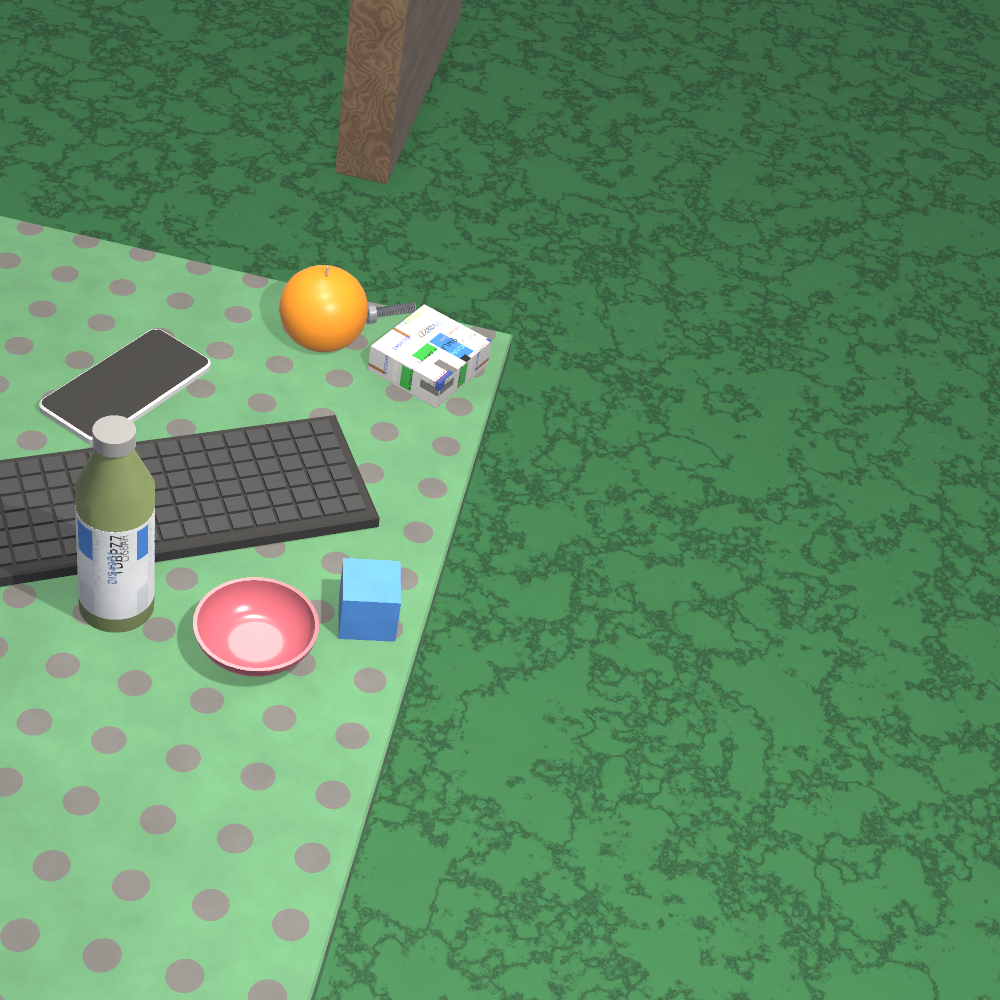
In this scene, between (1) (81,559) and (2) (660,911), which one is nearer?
(1) (81,559)

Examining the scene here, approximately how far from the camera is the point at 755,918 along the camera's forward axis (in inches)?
85.11

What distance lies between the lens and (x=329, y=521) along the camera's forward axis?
4.743ft

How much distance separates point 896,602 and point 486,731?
26.66 inches

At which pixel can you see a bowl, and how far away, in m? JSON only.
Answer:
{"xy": [255, 626], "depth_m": 1.367}

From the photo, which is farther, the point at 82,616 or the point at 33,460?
the point at 33,460

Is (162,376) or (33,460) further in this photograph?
(162,376)

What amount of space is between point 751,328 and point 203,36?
125.1cm

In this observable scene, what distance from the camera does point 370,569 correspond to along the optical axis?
1.372m

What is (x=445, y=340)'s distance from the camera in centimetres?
160.9

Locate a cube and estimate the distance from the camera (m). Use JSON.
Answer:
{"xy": [369, 599], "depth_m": 1.349}

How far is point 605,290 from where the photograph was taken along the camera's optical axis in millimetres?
3036

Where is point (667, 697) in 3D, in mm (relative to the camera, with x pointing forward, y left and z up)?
(2397, -227, -268)

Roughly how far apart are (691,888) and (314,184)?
152.3cm

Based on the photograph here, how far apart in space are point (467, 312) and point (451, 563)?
0.581 meters

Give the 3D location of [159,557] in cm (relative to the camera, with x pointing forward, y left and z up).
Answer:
(140.1, 27.0, -4.6)

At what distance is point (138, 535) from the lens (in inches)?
50.63

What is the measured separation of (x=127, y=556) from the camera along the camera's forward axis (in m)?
1.294

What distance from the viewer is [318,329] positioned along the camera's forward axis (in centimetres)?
157.2
